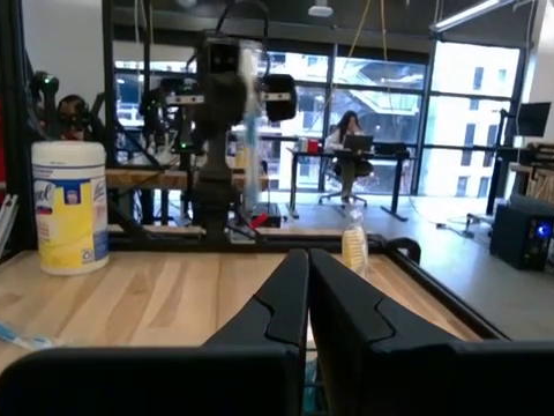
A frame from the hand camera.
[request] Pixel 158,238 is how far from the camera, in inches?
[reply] 30.1 in
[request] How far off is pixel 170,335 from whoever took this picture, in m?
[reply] 0.466 m
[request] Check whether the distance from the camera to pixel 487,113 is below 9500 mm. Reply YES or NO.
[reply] YES
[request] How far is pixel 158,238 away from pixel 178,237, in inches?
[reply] 1.7 in
